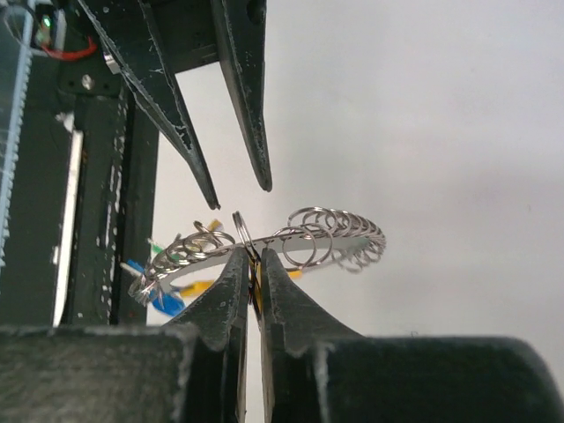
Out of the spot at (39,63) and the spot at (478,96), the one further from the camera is the spot at (478,96).
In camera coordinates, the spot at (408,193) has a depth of 525 mm.
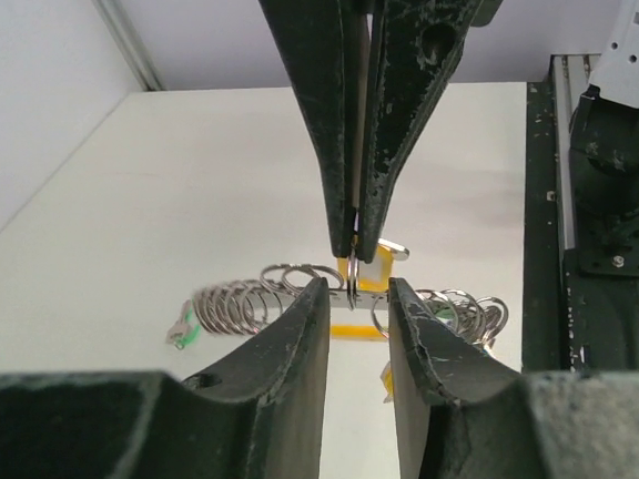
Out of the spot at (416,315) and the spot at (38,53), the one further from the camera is the spot at (38,53).
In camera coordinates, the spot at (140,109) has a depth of 864 mm.
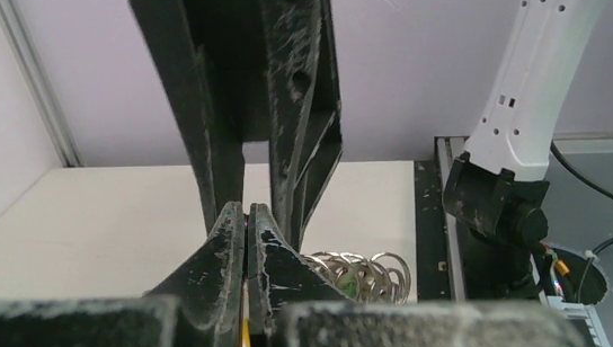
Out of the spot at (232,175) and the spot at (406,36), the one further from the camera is the spot at (406,36).
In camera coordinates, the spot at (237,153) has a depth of 223 mm.
